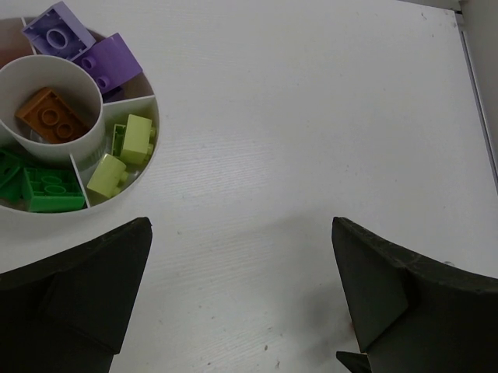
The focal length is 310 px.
**With y measured downward from the top of the image, whose center has the lower y number, the lilac lego at x=57, y=34 or the orange-brown brick at x=45, y=113?**
the lilac lego

**If fog creeps into the image from the bottom edge, which of the lilac lego at x=57, y=34 or the orange-brown brick at x=45, y=113 is swallowed first?**
the orange-brown brick

**When the gripper slides sideways to push the orange-brown brick at x=45, y=113, which side of the gripper trails, right or left, from the camera's view?**
right

